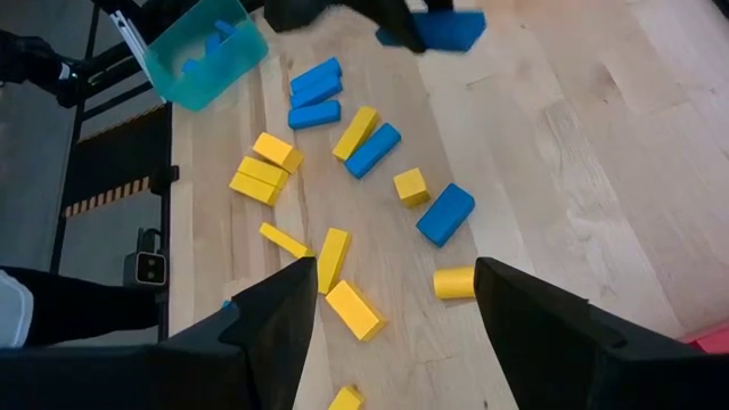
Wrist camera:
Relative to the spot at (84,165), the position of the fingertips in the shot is lower.
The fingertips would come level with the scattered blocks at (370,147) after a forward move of 35.4 centimetres.
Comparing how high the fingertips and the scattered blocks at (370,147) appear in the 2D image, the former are lower.
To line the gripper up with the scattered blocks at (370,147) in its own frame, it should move 0.5 centimetres left and 3.5 centimetres down.
